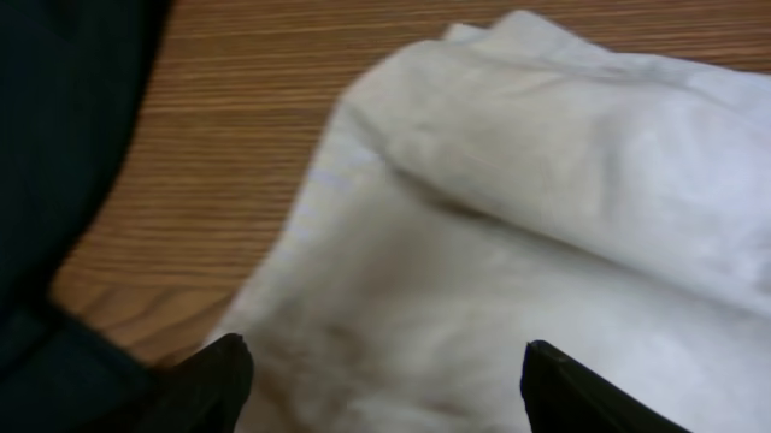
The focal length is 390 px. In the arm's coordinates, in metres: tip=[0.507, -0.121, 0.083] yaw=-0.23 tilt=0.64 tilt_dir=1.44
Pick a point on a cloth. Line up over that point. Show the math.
Cloth: at (76, 43)
Spot straight below the gripper: (397, 324)
Error right in the image: about -0.165 m
Error up in the image: about 0.139 m
Image right, in the arm's axes = (cos(yaw), sin(yaw)) = (cos(-0.23), sin(-0.23)) = (0.974, -0.228)
Image up, in the arm's axes = (-sin(yaw), cos(yaw)) = (0.228, 0.974)
Move = error right * image right + error up * image up = -0.165 * (0.974, -0.228) + 0.139 * (0.228, 0.974) = (-0.129, 0.173) m
Target = tip + move = (0.507, -0.121) + (-0.129, 0.173) = (0.378, 0.052) m
Length of the move = sqrt((-0.129)^2 + 0.173^2) = 0.216 m
Already lined up (within 0.02 m)? 0.216 >= 0.02, so no
